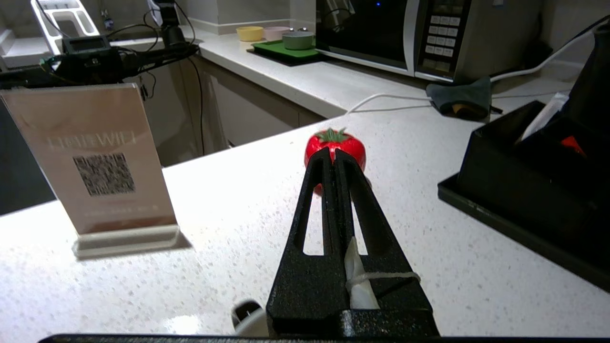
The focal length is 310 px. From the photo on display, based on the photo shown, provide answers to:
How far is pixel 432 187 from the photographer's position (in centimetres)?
38.8

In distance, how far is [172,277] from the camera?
274mm

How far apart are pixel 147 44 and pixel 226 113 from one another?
1.457ft

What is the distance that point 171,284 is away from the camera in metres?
0.269

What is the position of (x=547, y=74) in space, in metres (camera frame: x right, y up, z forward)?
(0.618, 0.259, 0.786)

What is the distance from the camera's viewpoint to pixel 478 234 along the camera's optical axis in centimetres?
32.0

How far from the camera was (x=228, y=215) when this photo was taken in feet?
1.133

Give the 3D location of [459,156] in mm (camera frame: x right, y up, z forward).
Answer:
(226, 29, 454)

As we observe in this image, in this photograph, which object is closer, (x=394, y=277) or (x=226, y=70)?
(x=394, y=277)

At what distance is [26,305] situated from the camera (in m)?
0.253

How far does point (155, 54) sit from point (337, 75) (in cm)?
70.5

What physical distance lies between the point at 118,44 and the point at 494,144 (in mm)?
1433

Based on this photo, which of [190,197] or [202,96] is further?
[202,96]

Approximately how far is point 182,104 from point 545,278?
1557 mm

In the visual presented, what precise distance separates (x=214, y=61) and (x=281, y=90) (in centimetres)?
46.3

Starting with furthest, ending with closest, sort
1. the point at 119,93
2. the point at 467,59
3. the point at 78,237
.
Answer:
the point at 467,59 → the point at 78,237 → the point at 119,93

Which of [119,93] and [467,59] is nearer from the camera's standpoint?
[119,93]

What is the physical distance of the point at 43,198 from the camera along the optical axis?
4.358 ft

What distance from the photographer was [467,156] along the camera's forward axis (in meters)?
0.327

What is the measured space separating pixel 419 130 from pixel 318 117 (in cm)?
26.2

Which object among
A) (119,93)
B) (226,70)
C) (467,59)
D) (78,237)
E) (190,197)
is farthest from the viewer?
(226,70)

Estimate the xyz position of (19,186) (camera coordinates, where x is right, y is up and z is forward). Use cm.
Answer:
(-117.9, -4.2, 127.4)

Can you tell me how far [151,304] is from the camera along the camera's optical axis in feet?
0.825
